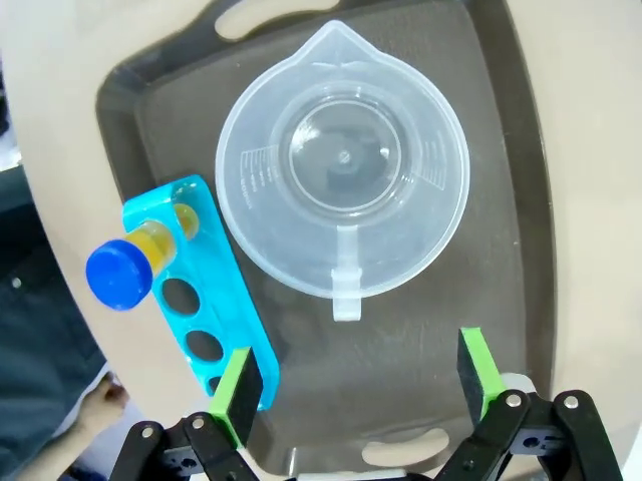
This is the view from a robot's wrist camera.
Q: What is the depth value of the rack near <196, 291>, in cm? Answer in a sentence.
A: The rack near <196, 291> lies at roughly 21.2 cm from the camera.
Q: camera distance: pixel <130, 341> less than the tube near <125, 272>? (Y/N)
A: N.
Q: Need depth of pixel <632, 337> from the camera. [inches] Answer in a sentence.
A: Pixel <632, 337> is at a depth of 10.8 in.
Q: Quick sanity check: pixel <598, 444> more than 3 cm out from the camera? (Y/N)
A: Y.
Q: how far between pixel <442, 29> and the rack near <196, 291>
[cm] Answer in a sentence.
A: The distance from pixel <442, 29> to the rack near <196, 291> is 23.4 cm.
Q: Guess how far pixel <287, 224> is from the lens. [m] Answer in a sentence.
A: Pixel <287, 224> sits 0.173 m from the camera.
